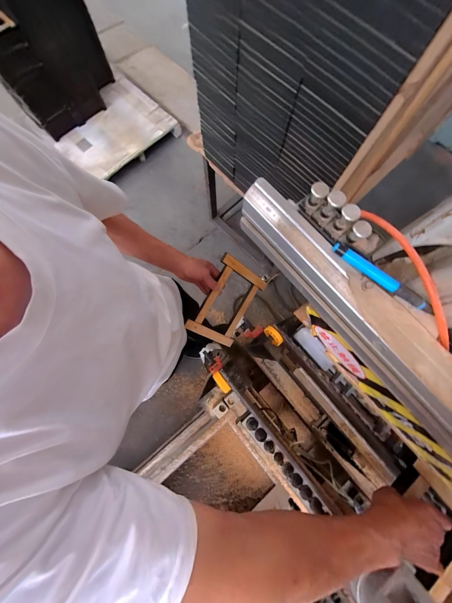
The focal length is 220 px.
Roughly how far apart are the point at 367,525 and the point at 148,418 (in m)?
1.377

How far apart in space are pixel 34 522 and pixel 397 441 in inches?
22.39

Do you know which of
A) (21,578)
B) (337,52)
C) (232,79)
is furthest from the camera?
(232,79)

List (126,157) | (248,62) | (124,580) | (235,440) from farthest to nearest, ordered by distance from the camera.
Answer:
(126,157) → (235,440) → (248,62) → (124,580)

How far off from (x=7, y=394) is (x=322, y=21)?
2.223 ft

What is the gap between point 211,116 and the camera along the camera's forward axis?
0.788 meters

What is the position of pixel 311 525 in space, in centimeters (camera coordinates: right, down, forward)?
(10.8, 28.3, 27.4)

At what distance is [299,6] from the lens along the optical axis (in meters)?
0.391

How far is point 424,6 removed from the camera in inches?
11.58

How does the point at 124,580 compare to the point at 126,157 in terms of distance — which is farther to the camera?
the point at 126,157

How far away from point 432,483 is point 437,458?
0.422 ft

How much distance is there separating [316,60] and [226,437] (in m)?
1.658

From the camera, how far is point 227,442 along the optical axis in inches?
54.41

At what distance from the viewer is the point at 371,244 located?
0.257m

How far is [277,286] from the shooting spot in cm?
162.9

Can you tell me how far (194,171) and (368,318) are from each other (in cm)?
200.5

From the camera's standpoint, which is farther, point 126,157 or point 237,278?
point 126,157

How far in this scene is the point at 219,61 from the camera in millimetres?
596

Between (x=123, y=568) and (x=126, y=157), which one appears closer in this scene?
(x=123, y=568)

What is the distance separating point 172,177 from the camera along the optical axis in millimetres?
1954

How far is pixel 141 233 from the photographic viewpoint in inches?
19.70

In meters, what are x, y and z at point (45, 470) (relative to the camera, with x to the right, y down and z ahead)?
(-0.133, 0.125, 0.160)

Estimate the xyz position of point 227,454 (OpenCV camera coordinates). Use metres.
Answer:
(0.009, 0.964, 1.367)
